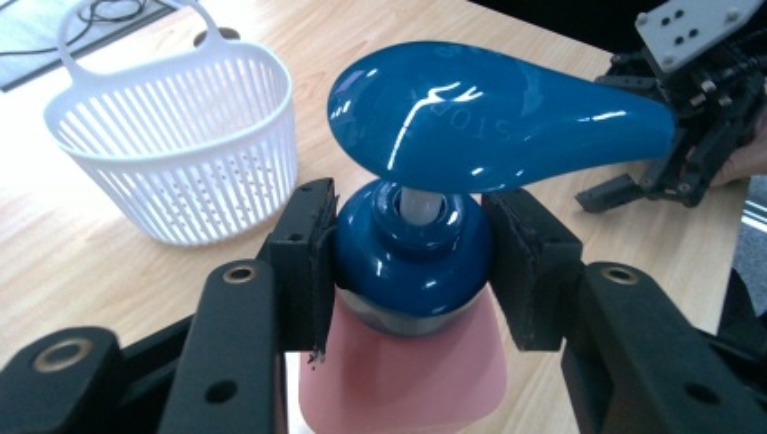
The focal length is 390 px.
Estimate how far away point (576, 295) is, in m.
0.075
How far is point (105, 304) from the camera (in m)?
0.255
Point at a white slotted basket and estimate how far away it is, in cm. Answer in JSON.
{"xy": [174, 127], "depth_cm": 28.6}
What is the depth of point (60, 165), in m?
0.323
